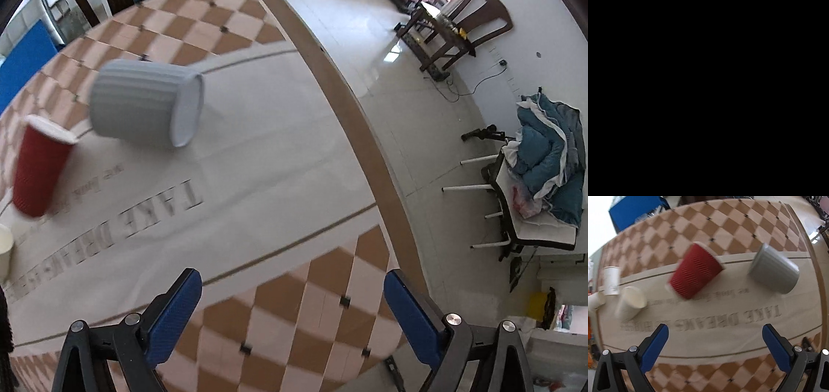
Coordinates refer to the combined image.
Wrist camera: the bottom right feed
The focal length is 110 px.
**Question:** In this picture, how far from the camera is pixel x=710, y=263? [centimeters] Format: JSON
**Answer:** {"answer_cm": 20.8}

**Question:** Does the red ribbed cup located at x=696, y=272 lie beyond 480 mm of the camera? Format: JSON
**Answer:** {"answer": false}

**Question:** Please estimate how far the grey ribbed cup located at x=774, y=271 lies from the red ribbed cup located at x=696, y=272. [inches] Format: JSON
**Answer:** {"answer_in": 6.0}

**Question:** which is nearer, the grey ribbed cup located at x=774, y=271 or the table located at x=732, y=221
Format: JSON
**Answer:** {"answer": "grey ribbed cup"}

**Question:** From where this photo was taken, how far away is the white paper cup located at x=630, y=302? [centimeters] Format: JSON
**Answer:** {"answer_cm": 23.1}

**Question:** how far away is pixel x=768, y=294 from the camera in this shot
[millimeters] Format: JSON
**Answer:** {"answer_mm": 262}

